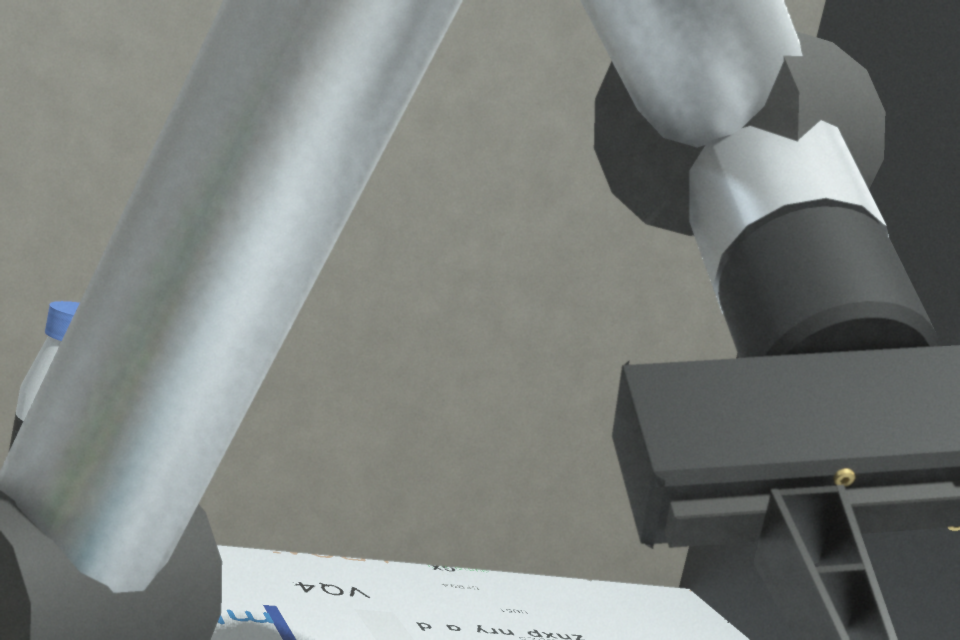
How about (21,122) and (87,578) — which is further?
(21,122)

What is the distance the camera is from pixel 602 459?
11.570 feet

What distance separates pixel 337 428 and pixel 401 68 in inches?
114.45

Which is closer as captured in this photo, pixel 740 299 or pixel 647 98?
pixel 740 299

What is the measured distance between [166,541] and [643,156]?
0.604ft

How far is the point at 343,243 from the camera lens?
10.551 ft

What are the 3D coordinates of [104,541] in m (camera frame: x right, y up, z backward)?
(-0.101, -0.059, -0.456)

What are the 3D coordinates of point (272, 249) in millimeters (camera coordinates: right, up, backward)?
(-52, 18, -428)

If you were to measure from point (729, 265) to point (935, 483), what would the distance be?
3.57 inches

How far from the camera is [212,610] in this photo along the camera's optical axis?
0.50 metres

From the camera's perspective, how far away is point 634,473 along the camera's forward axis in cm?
43.2

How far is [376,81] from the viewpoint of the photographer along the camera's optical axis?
16.31 inches

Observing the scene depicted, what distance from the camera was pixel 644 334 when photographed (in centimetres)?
349.2

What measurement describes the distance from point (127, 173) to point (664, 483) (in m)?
2.73

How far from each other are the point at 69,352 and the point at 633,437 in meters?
0.15

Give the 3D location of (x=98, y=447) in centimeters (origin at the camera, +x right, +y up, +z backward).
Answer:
(-10.0, -3.3, -44.5)

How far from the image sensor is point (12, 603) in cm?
44.5

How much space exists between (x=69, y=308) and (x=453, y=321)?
2.56 m

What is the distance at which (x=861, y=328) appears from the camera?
17.60 inches

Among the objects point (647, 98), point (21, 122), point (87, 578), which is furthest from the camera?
point (21, 122)

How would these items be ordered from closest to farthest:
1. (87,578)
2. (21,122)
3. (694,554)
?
(87,578)
(694,554)
(21,122)

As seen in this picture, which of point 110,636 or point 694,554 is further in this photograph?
point 694,554

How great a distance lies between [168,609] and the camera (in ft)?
1.59
